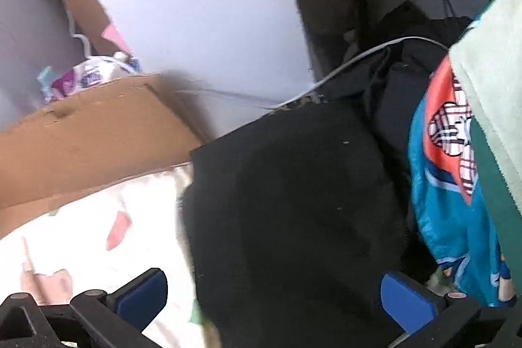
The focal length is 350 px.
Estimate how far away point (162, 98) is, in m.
0.468
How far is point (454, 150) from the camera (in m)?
0.279
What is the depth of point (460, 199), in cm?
30.4
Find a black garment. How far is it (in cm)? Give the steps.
Location: (293, 214)
Endpoints: (193, 257), (403, 221)
Apparent size = sqrt((403 - 193)^2 + (257 - 221)^2) = 213 px
Actual size ≈ 25.6 cm
Depth = focal length * actual size / apparent size = 350 * 25.6 / 213 = 42.1 cm
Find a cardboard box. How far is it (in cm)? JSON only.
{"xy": [119, 130], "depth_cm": 52.2}
